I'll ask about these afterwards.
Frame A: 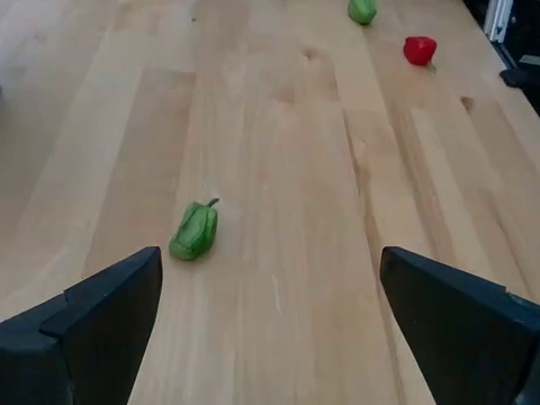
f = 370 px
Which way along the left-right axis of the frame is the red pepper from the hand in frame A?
right

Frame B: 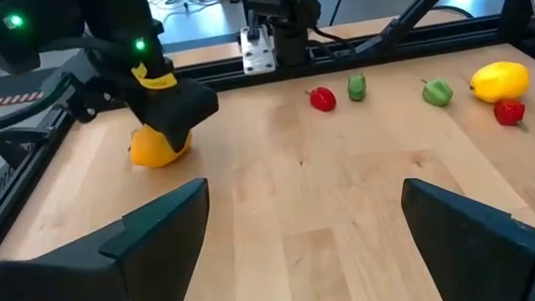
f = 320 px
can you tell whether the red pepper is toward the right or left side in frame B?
right

